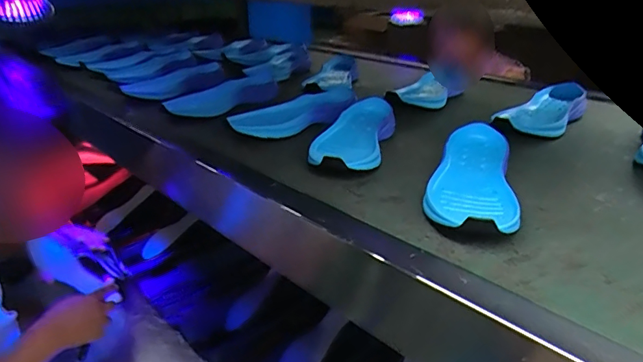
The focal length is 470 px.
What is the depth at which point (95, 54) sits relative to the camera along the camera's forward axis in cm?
139.4

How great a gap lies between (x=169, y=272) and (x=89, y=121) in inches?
16.48

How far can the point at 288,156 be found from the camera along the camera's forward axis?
0.69 meters

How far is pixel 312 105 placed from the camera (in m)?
0.81

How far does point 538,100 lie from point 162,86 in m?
0.77

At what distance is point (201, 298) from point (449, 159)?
730mm

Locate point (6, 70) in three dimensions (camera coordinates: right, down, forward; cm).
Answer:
(-44.8, -15.8, 66.9)

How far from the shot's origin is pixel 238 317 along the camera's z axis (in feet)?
3.35

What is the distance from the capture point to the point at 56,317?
805mm

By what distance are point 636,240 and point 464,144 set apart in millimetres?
231

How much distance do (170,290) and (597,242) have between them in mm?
948

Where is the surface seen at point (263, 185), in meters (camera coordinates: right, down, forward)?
(-0.072, 0.006, 0.586)

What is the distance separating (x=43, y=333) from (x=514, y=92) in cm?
103.3

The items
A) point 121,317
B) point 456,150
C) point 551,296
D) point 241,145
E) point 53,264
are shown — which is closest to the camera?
point 551,296

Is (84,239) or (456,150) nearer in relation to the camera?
(456,150)

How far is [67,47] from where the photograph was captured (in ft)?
4.56

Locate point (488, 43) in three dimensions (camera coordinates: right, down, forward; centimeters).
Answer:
(59.3, -48.9, 167.5)

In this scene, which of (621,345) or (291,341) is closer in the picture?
(621,345)

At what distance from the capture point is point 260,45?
1417 millimetres

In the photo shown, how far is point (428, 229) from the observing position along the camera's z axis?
493 millimetres

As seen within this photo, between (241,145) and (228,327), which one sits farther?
(228,327)

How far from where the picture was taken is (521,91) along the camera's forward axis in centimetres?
105.9

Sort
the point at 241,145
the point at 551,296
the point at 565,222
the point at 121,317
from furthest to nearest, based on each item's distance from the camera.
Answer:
the point at 121,317 → the point at 241,145 → the point at 565,222 → the point at 551,296
